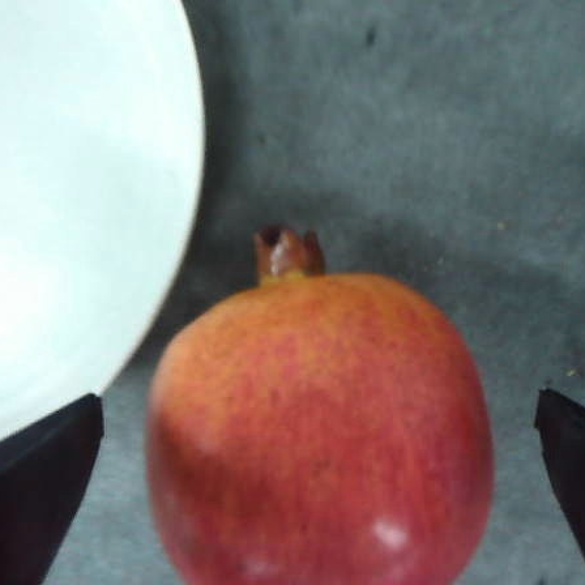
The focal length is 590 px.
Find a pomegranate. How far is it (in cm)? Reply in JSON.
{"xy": [319, 444], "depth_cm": 10.1}
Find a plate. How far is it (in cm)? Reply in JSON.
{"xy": [50, 92], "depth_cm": 17.8}
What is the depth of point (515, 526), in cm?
16.9
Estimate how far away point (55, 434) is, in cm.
10.3
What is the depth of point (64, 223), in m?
0.18
